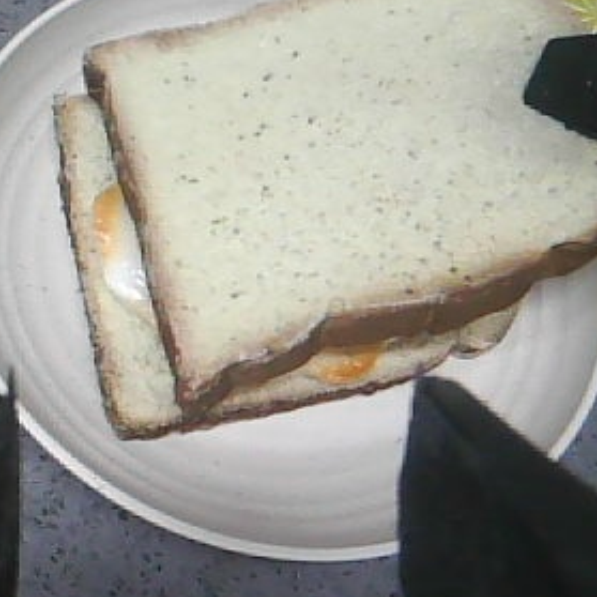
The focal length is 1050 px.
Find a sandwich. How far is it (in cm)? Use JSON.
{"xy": [322, 197], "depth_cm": 27.5}
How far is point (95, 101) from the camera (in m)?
0.320
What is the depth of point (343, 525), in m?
0.275
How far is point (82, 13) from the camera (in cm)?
33.4
